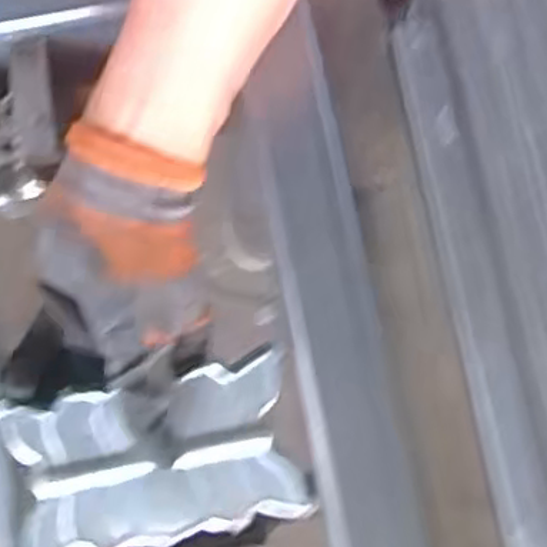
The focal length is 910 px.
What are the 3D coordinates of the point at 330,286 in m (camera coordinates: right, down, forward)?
(0.027, 0.006, 0.444)

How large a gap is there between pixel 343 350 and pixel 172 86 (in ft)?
0.491

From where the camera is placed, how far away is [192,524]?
0.437 metres

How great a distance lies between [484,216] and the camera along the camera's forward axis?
49.3 centimetres

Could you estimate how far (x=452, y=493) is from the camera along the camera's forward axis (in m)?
0.443

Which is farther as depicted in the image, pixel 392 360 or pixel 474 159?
pixel 474 159

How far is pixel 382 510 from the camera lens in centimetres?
42.8

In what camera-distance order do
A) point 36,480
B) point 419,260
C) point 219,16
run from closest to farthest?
point 219,16
point 36,480
point 419,260

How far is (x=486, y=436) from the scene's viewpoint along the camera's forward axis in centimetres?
45.9

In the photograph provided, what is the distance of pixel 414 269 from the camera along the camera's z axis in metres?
0.468

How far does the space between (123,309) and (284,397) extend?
0.094 m

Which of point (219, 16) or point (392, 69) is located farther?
point (392, 69)

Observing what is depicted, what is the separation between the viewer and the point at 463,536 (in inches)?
17.34

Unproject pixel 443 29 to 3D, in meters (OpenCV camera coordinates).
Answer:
(0.093, -0.135, 0.505)

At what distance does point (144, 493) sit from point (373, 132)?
216 mm

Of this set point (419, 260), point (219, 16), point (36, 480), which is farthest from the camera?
point (419, 260)

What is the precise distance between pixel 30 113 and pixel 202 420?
0.587ft

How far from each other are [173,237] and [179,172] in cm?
3.0

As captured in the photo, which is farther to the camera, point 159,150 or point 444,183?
point 444,183

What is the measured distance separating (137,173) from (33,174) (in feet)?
0.362

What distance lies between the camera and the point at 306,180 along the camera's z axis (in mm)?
450

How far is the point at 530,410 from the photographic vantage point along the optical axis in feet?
1.561

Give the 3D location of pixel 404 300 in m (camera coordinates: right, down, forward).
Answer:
(0.064, 0.013, 0.460)
